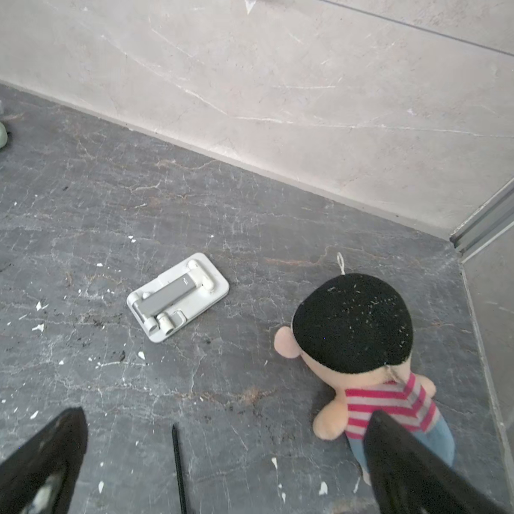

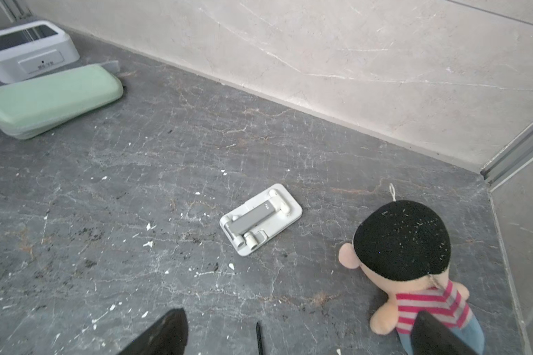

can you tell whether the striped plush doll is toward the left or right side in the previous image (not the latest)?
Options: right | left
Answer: right
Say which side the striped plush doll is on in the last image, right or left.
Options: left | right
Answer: right
